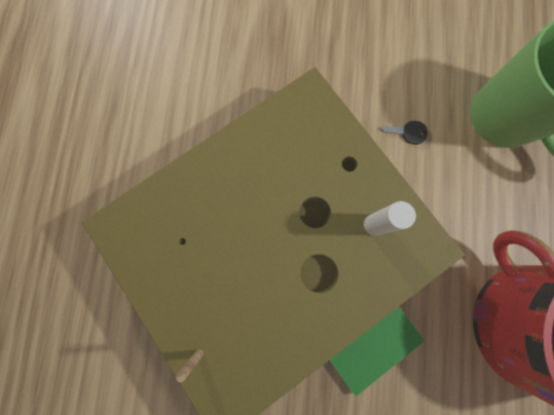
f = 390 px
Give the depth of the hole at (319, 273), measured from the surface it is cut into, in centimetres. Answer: 1.2 centimeters
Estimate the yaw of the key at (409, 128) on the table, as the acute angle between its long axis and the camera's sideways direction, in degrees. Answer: 8°
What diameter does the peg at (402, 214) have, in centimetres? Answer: 1.5 centimeters
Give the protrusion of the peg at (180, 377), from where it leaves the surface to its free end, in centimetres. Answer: 5.4 centimeters
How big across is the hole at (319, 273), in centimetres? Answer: 2.6 centimeters
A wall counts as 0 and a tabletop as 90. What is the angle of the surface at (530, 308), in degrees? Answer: 1°
